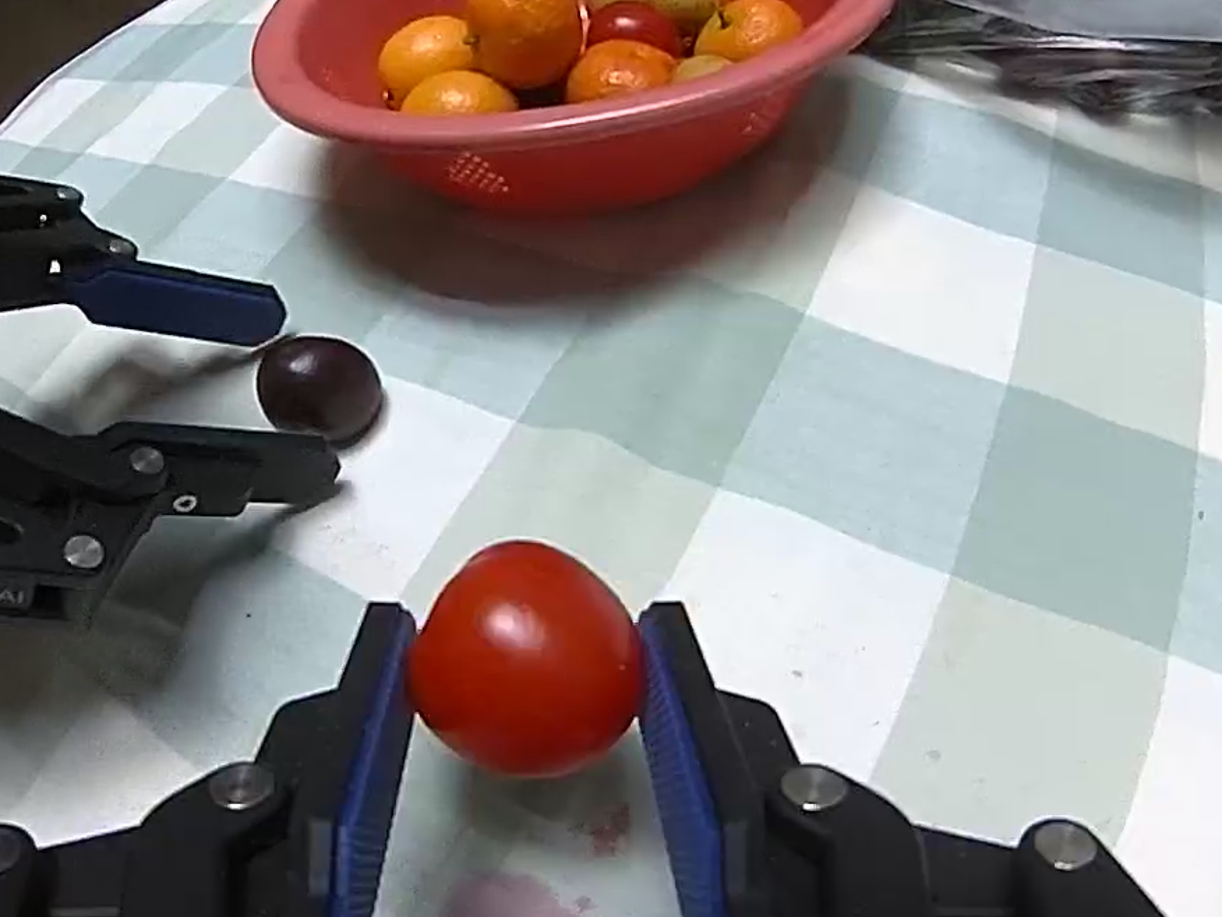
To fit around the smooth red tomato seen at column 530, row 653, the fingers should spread 3.0cm.
